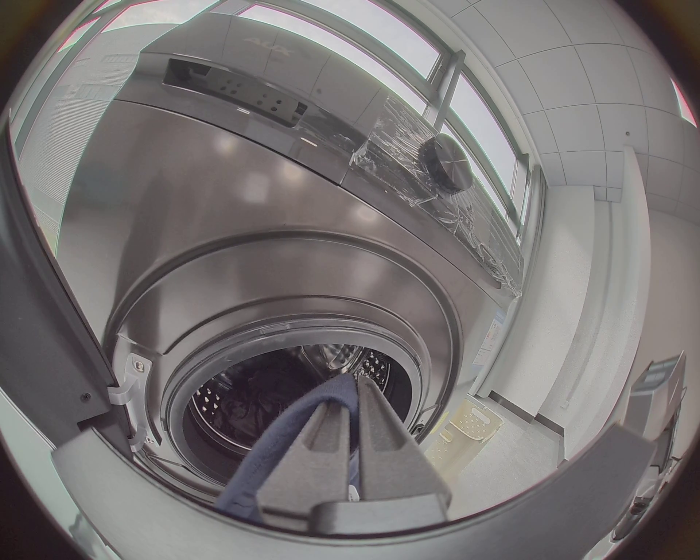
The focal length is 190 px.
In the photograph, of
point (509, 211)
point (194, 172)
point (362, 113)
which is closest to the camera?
point (194, 172)

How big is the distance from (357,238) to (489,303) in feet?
0.78

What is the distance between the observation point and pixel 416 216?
15.5 centimetres

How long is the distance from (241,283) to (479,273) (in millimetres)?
258

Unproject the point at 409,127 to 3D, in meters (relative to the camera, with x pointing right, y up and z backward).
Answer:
(0.053, 0.135, -0.136)

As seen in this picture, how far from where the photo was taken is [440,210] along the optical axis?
6.32 inches

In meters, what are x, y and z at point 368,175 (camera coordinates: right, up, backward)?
(0.014, 0.077, -0.131)

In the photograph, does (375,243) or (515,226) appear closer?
(375,243)

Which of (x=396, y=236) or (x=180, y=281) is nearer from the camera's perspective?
(x=180, y=281)

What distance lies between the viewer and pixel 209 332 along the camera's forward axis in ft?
0.39

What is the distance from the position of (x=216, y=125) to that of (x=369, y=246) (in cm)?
14.2

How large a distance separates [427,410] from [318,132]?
37.9 centimetres

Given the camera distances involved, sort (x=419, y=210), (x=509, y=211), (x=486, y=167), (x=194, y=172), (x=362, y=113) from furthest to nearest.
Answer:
(x=509, y=211)
(x=486, y=167)
(x=419, y=210)
(x=362, y=113)
(x=194, y=172)

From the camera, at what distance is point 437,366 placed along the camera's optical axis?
9.34 inches

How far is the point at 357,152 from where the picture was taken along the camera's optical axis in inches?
4.75

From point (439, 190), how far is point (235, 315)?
19.9 centimetres

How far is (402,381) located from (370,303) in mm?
141

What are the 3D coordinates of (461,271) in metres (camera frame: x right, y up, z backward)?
(0.126, 0.009, -0.197)

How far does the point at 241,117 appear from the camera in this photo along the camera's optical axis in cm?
9.0

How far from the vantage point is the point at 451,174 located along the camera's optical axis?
14.6cm

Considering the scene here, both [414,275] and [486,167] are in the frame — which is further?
[486,167]

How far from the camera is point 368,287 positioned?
0.543 feet

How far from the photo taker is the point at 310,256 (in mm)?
138
